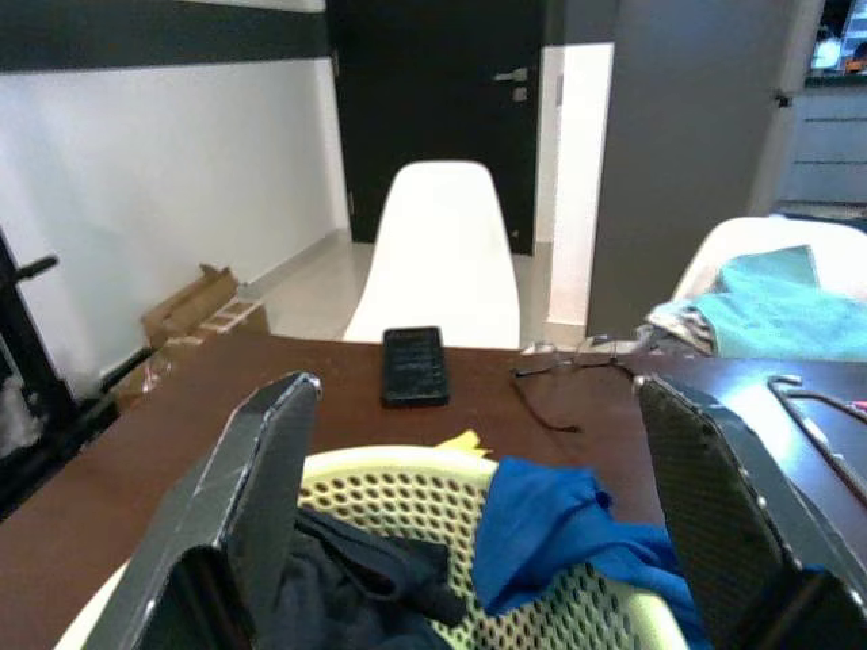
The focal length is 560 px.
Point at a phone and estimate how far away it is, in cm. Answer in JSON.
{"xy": [413, 363], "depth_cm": 64.9}
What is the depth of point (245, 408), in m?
0.089
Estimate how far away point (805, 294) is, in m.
0.927
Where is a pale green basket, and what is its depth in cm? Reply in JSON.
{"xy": [408, 481], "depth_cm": 35.8}
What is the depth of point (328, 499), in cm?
36.6
